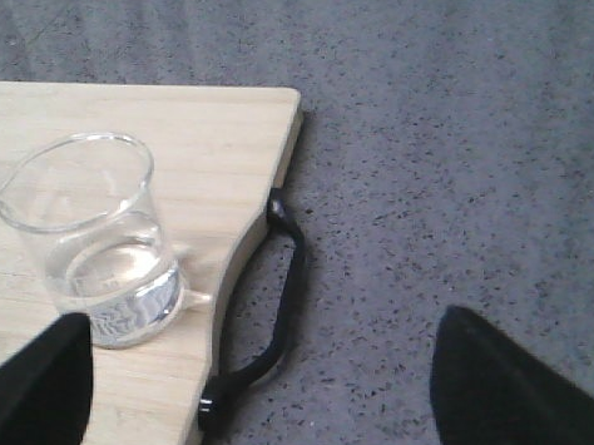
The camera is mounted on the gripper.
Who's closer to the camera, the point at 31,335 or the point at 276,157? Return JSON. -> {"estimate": "point at 31,335"}
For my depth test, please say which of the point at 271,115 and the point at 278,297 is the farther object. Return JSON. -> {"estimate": "point at 271,115"}
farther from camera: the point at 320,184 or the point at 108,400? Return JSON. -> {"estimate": "point at 320,184"}
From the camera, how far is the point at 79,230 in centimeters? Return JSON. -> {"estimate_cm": 17.5}
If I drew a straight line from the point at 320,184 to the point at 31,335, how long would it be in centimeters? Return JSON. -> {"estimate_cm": 14.3}
